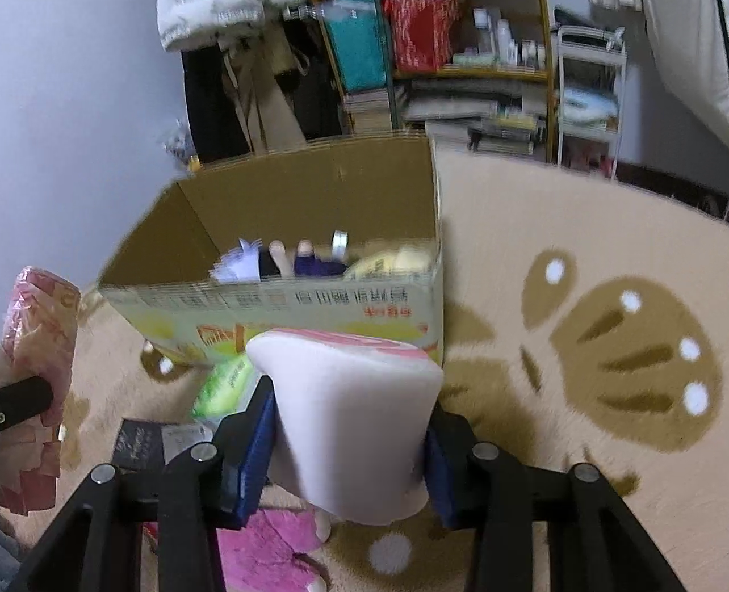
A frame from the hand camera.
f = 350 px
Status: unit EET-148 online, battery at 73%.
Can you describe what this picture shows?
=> A black gripper holds a soft white item with a pink top in front of an open cardboard box on a beige patterned cloth, with other small items nearby and cluttered shelves behind.
I want to know how far the pink-and-white roll-cake cushion at (351, 402) is from the camera. (Unit: cm) No need to be exact. Reply in plain English.
=> The pink-and-white roll-cake cushion at (351, 402) lies at roughly 9 centimeters from the camera.
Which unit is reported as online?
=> EET-148
camera to the pink plush at (265, 554) longer than camera to the spot at pixel (614, 399)?
=> No
How far does the camera sit from the black pack at (141, 446) (cm)? No need to be exact. Reply in plain English.
=> Measured from the camera, the black pack at (141, 446) is 21 centimeters away.
What is the depth value of the spot at pixel (255, 212) (cm)? No need to be exact. Reply in plain English.
=> The camera is separated from the spot at pixel (255, 212) by 31 centimeters.
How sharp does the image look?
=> A bit soft and grainy
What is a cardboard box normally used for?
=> Storing or carrying things
